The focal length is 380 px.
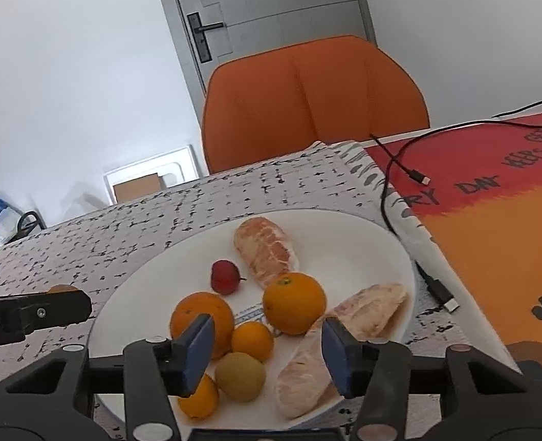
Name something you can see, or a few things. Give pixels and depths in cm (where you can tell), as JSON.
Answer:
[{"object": "small red fruit", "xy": [225, 277], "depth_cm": 27.7}, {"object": "yellow-brown fruit", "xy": [240, 376], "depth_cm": 18.4}, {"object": "black cable", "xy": [424, 273]}, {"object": "plate", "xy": [383, 242], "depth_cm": 23.7}]

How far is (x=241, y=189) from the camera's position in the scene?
468mm

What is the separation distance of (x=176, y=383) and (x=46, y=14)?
197.3 cm

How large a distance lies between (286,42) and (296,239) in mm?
1522

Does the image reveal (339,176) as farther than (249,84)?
No

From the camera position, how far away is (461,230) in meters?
0.295

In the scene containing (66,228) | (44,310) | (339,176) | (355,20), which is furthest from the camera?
(355,20)

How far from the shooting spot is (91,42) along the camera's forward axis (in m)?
1.496

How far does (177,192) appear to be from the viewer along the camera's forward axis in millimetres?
540

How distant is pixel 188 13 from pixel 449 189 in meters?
1.528

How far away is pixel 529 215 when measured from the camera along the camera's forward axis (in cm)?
28.3

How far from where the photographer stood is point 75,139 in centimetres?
168.5

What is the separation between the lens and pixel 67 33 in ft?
4.792

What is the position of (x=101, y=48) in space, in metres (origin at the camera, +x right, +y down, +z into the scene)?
(-0.778, -0.801, 1.516)

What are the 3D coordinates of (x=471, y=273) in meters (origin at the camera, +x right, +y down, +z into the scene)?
(0.145, 0.037, 0.247)

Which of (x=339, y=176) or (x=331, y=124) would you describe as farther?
(x=331, y=124)

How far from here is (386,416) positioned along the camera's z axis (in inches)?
2.38

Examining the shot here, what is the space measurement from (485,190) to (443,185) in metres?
0.047
